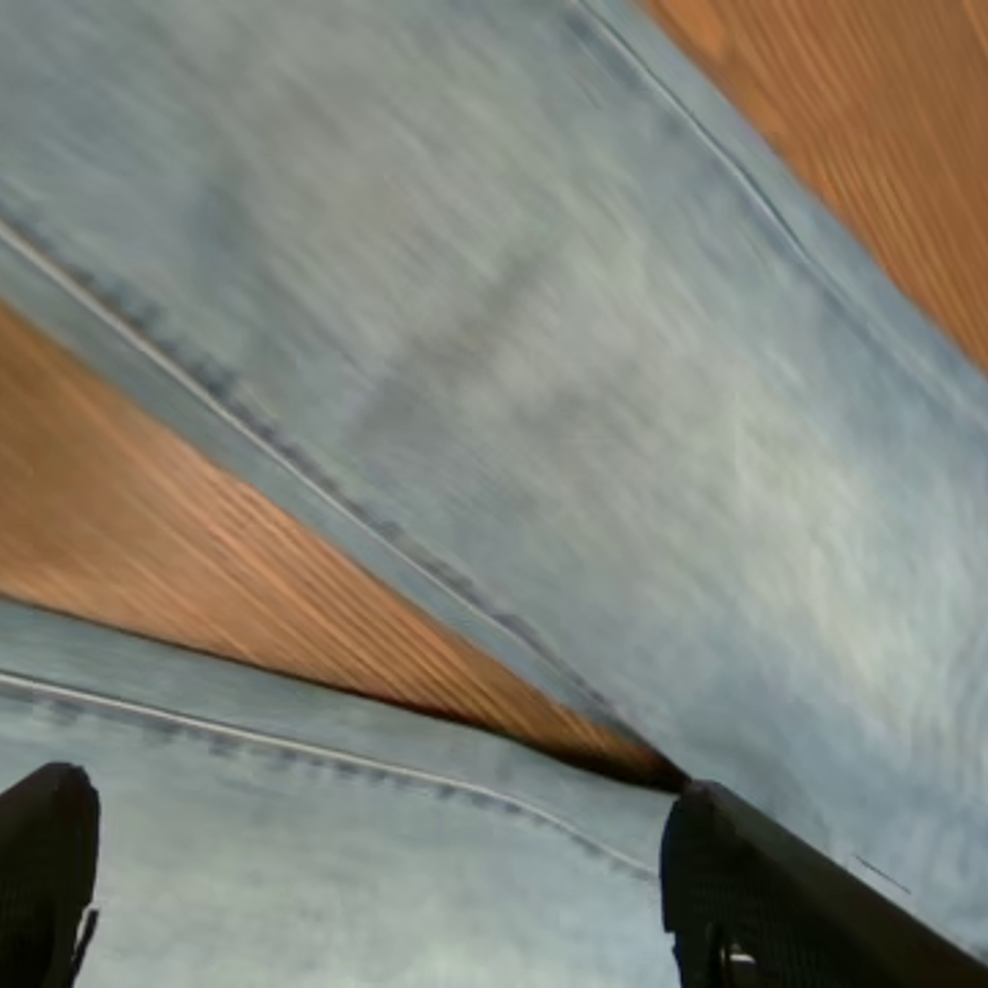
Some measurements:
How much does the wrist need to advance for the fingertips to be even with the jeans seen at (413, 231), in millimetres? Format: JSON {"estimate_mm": 190}
